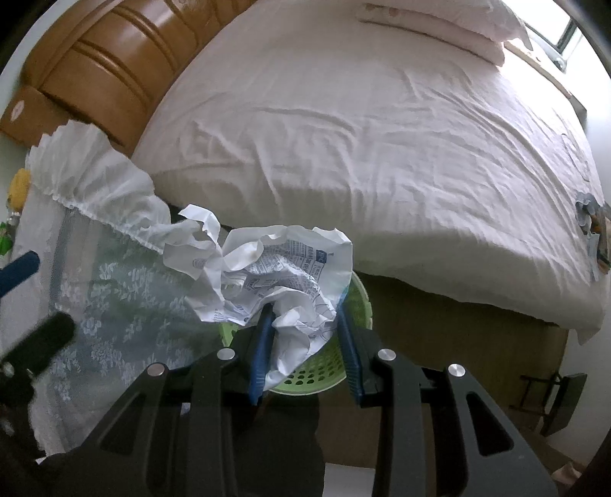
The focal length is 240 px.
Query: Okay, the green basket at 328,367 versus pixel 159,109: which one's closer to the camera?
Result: The green basket at 328,367.
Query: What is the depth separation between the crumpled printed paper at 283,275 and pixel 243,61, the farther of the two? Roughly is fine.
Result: 45 centimeters.
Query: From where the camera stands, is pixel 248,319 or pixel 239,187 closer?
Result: Pixel 248,319.
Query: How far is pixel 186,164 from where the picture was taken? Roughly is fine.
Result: 49 centimeters.
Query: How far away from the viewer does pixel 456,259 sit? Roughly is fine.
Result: 42 centimeters.
